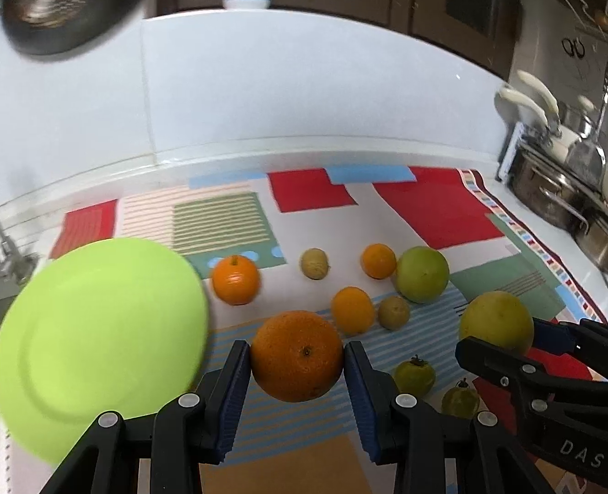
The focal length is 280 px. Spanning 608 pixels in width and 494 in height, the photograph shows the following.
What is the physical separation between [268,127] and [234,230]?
16.4 cm

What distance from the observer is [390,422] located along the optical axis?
2.57 inches

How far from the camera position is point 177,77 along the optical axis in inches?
10.76

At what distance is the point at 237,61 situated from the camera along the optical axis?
288mm

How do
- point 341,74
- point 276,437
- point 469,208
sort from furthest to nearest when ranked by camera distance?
point 469,208, point 341,74, point 276,437

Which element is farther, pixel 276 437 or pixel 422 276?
pixel 422 276

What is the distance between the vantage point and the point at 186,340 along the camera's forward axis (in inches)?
6.79

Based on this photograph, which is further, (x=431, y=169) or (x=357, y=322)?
(x=431, y=169)

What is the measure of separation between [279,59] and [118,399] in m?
0.393

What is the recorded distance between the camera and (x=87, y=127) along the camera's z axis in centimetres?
25.7

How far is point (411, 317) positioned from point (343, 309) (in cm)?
7.2

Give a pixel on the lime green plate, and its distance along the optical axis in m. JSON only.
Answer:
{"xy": [98, 322], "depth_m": 0.183}

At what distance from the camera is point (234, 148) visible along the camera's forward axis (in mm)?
364

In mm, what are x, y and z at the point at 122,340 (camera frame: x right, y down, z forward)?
(-141, 69, 175)

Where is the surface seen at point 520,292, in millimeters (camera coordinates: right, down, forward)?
(263, 47, 263)

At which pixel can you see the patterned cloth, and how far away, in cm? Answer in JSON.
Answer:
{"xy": [300, 492], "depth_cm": 11.5}

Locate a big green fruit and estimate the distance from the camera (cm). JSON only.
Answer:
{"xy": [422, 275], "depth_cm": 21.8}

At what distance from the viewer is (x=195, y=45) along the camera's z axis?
0.255 meters

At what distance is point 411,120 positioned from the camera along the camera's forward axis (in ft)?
1.401

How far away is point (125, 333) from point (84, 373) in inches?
1.93
